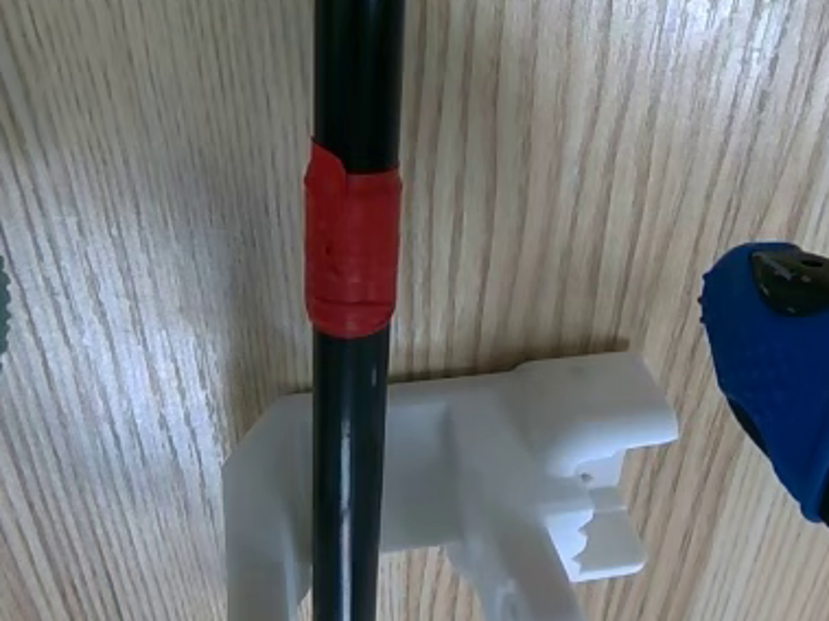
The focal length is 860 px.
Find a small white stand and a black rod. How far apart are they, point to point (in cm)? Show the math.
Small white stand: pixel (475, 479), depth: about 15.5 cm
Black rod: pixel (355, 53), depth: about 10.1 cm
Offset across the image: about 6.7 cm
Depth offset = 15.5 - 10.1 = 5.4 cm
Distance = sqrt(offset across the image^2 + depth offset^2) = sqrt(6.7^2 + 5.4^2) = 8.6 cm
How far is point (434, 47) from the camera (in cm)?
13.3
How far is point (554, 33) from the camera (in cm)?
13.6
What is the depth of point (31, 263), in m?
0.139
